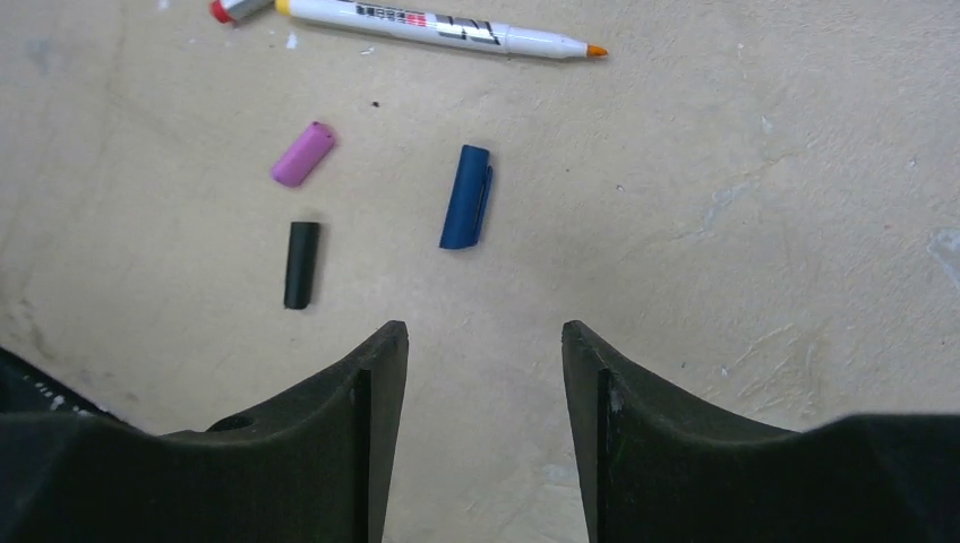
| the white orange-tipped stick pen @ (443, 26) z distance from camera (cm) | 18 |
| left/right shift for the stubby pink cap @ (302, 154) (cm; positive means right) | -8 |
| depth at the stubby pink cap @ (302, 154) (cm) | 21 |
